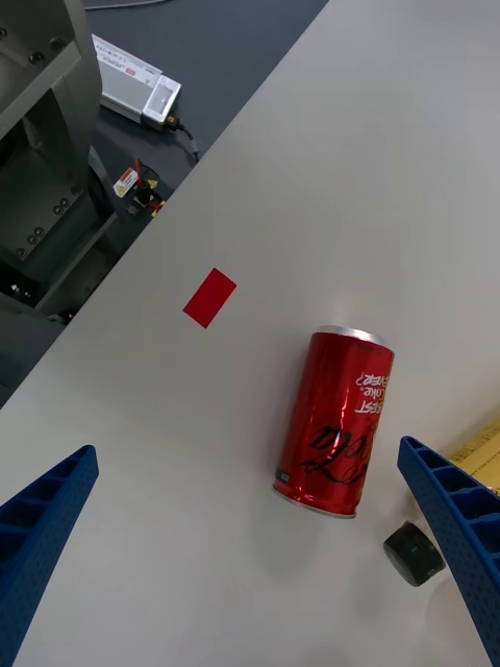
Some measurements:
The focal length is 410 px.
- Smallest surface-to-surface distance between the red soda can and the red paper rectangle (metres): 0.057
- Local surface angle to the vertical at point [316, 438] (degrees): 50
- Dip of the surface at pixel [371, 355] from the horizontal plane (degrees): 1
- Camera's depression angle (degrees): 75
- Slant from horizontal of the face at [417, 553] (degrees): 35
